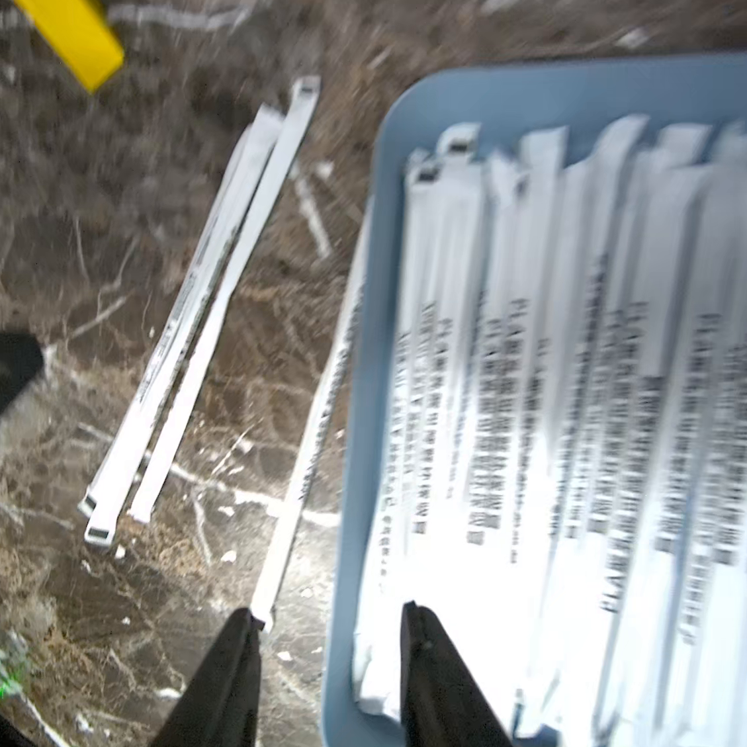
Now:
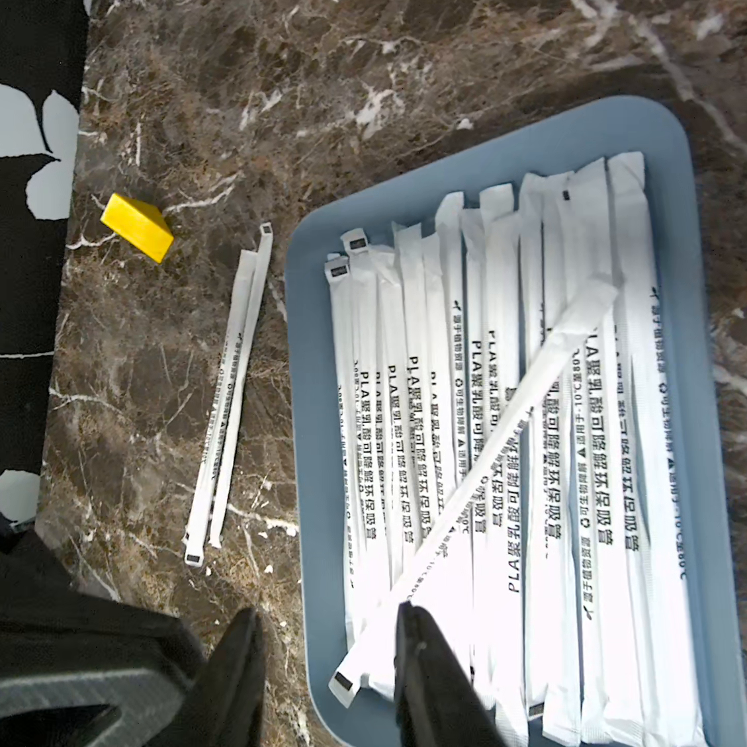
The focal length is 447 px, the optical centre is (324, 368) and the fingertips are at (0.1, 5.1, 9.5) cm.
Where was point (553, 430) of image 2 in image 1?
[687, 432]
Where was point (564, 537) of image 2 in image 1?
[673, 553]
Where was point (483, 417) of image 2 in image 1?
[604, 404]
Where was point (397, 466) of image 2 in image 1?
[472, 448]
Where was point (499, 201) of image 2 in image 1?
[687, 146]
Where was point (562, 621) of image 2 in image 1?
[652, 643]
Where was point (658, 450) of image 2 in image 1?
out of view
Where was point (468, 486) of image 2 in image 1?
[566, 484]
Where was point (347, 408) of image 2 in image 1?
[409, 363]
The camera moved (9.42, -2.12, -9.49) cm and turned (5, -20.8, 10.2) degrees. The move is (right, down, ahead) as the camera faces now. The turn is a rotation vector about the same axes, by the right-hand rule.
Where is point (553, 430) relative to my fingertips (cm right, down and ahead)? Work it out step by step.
Match in image 1: (687, 432)
Lens distortion: small
Corrected for the turn = (687, 432) rotated by (-5, 20.8, -10.2) degrees = (1120, 396)
Shift in x = 1120 - 553 = 567 px
Pixels from centre = 1120 - 324 = 796 px
Depth = (focal length * move right - pixels from centre * move ahead) / shift = (447 * 9.42 - 796 * (-9.49)) / 567 = (4210.74 - (-7554.04)) / 567 = 11764.78 / 567 = 20.7 cm
Right of the camera: about 10.6 cm
Down from the camera: about 2.7 cm
From the fingertips = (right, down, depth) - fingertips = (10.6, 2.7, 20.7) - (0.1, 5.1, 9.5) = (10.5, -2.4, 11.2) cm
Between the fingers? no
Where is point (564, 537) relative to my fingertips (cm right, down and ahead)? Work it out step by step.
Match in image 1: (673, 553)
Lens distortion: small
Corrected for the turn = (673, 553) rotated by (-5, 20.8, -10.2) degrees = (1157, 595)
Shift in x = 1157 - 564 = 593 px
Pixels from centre = 1157 - 324 = 833 px
Depth = (focal length * move right - pixels from centre * move ahead) / shift = (447 * 9.42 - 833 * (-9.49)) / 593 = (4210.74 - (-7905.17)) / 593 = 12115.91 / 593 = 20.4 cm
Right of the camera: about 11.0 cm
Down from the camera: about 7.2 cm
From the fingertips = (right, down, depth) - fingertips = (11.0, 7.2, 20.4) - (0.1, 5.1, 9.5) = (10.9, 2.1, 10.9) cm
Between the fingers? no
